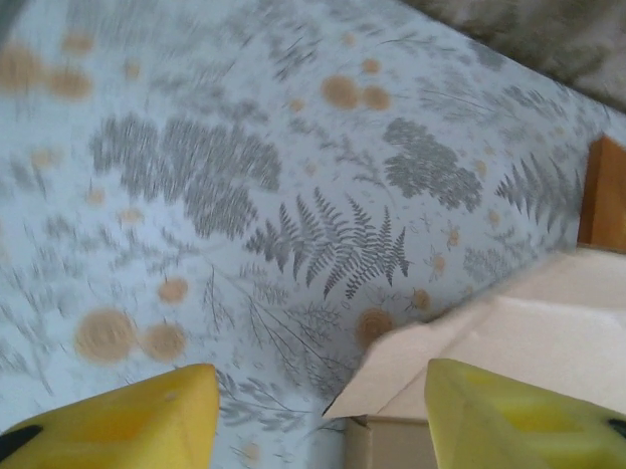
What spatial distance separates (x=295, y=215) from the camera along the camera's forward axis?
35.0 cm

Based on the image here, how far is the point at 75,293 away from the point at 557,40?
591mm

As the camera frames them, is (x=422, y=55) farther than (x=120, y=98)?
Yes

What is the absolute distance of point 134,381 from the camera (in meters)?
0.278

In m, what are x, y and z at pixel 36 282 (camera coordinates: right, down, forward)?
(-0.195, 0.034, 0.274)

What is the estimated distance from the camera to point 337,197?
36.8 cm

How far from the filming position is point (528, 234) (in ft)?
1.430

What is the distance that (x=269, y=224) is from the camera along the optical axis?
340 millimetres

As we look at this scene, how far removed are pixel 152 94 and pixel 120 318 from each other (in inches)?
7.42

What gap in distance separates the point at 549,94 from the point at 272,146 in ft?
1.288

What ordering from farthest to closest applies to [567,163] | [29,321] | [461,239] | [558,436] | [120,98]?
[567,163] > [461,239] > [120,98] > [29,321] > [558,436]

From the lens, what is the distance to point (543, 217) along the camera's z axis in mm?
451

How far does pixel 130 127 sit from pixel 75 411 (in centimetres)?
30.0

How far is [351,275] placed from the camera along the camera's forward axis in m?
0.353

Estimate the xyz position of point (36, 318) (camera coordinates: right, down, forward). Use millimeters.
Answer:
(-191, 58, 268)

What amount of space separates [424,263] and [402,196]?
0.231 ft

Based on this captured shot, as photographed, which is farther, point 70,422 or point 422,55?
point 422,55

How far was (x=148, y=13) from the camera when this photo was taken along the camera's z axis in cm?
35.3

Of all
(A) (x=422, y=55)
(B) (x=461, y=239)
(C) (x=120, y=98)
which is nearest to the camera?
(C) (x=120, y=98)

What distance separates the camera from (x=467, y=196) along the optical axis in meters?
0.421

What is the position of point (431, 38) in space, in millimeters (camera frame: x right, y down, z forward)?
(141, -234, 464)

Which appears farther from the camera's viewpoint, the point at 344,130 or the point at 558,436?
the point at 344,130

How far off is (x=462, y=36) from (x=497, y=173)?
0.183m
